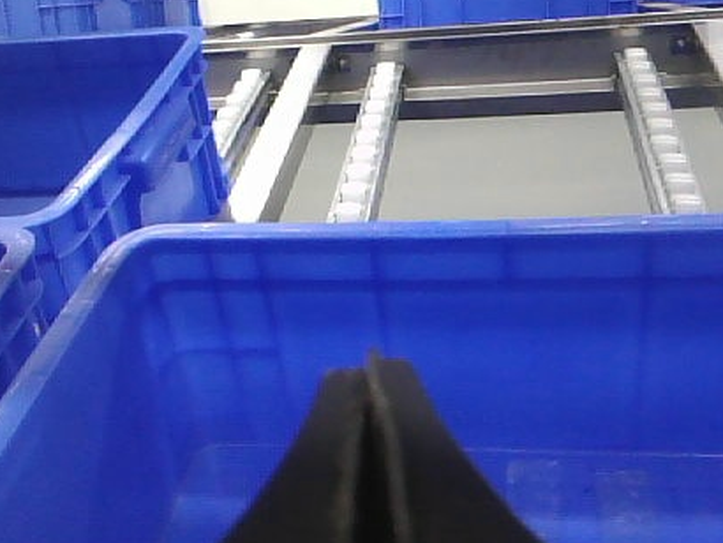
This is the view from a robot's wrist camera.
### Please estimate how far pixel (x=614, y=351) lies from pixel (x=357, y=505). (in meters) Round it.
0.41 m

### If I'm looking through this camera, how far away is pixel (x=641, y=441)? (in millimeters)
506 mm

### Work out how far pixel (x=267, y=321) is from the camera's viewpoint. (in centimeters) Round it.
49 cm

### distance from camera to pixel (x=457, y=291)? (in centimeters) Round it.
46 cm

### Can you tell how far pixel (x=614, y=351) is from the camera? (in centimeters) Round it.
47 cm

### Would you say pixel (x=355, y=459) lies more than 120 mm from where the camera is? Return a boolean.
False

